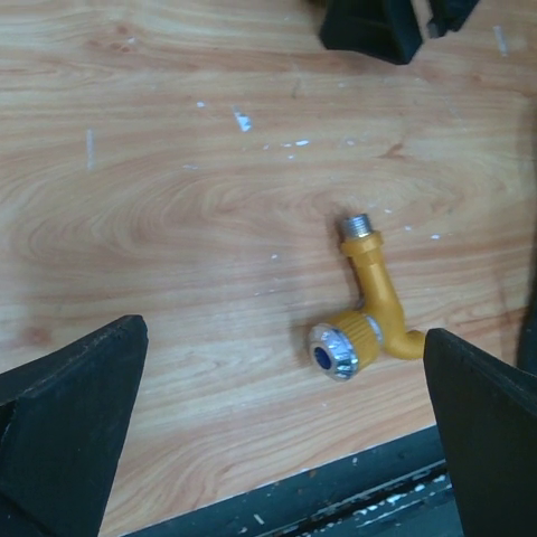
1. Does a band rising from the image's bottom edge touch the brass-orange bent spout at (361,330) before it touches the silver threaded fitting at (358,228)?
yes
2. If I draw an arrow from the silver threaded fitting at (358,228) to the gripper, does it point left or right?
left
3. Camera's-eye view: which sideways move, left or right, would carry the gripper clear of the brass-orange bent spout at (361,330)?
left
